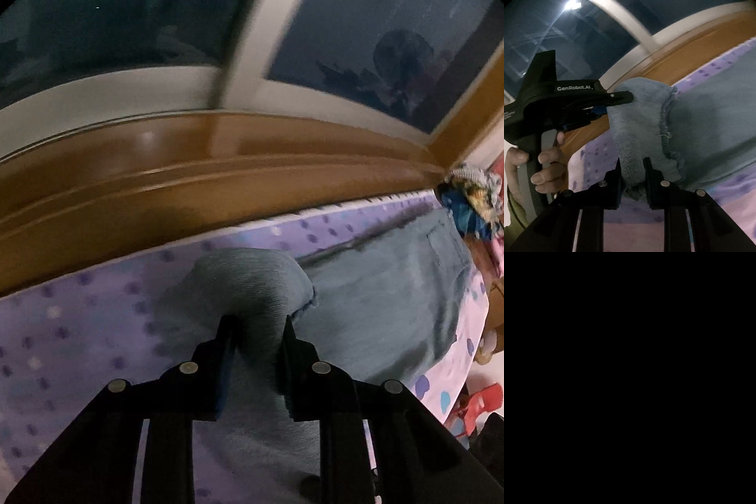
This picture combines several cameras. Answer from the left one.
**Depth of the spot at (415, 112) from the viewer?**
41 centimeters

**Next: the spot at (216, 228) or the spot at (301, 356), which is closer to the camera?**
The spot at (301, 356)

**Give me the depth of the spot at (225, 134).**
26 centimeters

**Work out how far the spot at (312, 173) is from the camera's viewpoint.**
27 centimeters

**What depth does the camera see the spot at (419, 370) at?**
24 centimeters

